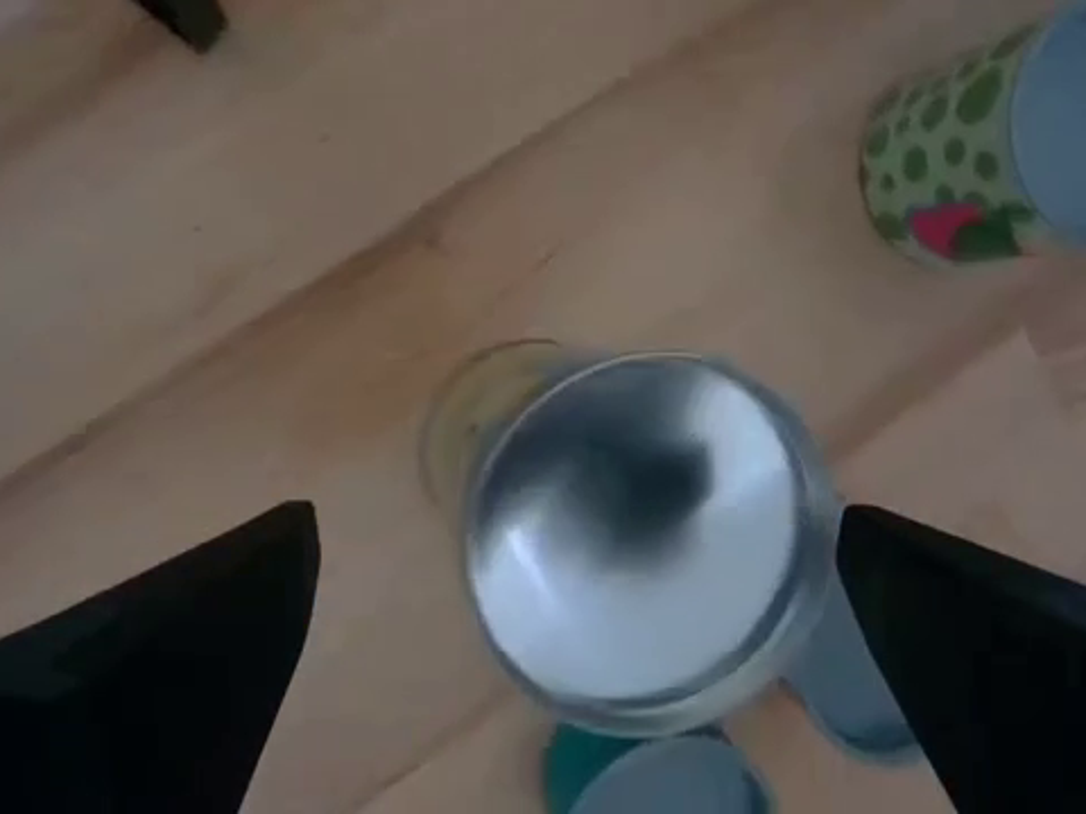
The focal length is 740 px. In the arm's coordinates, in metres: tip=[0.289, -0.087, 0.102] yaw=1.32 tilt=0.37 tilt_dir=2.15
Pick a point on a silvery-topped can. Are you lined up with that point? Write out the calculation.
Silvery-topped can: at (639, 543)
Where the gripper would land: (561, 519)
Error right in the picture ~ 0.015 m
Error up in the picture ~ -0.005 m
Picture right, in the arm's axes = (cos(yaw), sin(yaw)) = (cos(1.32), sin(1.32)) = (0.248, 0.969)
Picture up, in the arm's axes = (-sin(yaw), cos(yaw)) = (-0.969, 0.248)
Move = error right * picture right + error up * picture up = 0.015 * (0.248, 0.969) + (-0.005) * (-0.969, 0.248) = (0.009, 0.013) m
Target = tip + move = (0.289, -0.087) + (0.009, 0.013) = (0.298, -0.074) m
Distance to move = sqrt(0.009**2 + 0.013**2) = 0.016 m
Lined up (within 0.02 m)? 0.016 < 0.02, so yes
